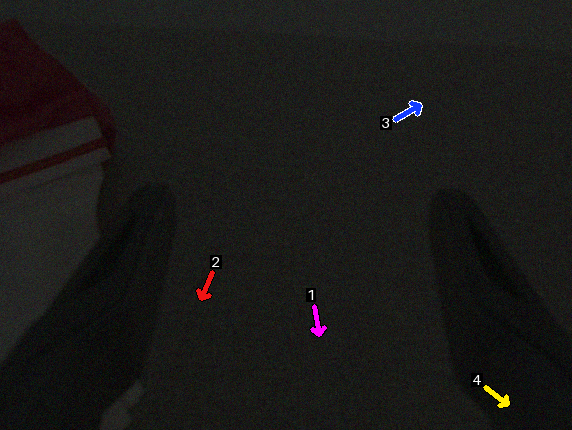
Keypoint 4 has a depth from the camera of 8.0 cm.
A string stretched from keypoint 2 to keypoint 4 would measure 16.7 cm.
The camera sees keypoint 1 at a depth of 23.0 cm.
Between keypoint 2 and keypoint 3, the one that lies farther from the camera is keypoint 3.
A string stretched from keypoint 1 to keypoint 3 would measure 16.9 cm.
